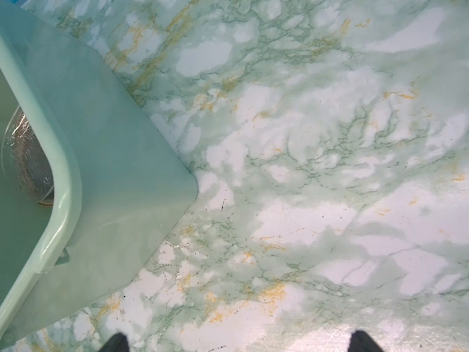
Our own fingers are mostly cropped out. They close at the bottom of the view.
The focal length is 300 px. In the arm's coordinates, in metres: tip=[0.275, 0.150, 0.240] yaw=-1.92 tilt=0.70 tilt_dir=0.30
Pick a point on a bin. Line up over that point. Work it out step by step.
Bin: pixel (61, 176)
Where the gripper would land: (336, 250)
Gap right in the picture ≈ -0.148 m
Gap up in the picture ≈ 0.060 m
Picture right, in the arm's axes = (cos(yaw), sin(yaw)) = (cos(-1.92), sin(-1.92)) = (-0.342, -0.940)
Picture up, in the arm's axes = (-sin(yaw), cos(yaw)) = (0.940, -0.342)
Move = gap right × picture right + gap up × picture up = -0.148 × (-0.342, -0.940) + 0.060 × (0.940, -0.342) = (0.107, 0.119) m
New position = tip + move = (0.275, 0.150) + (0.107, 0.119) = (0.382, 0.269) m
Distance to move = √(0.107² + 0.119²) = 0.160 m
Lined up before the move (within 0.02 m)? 0.160 ≥ 0.02, so no
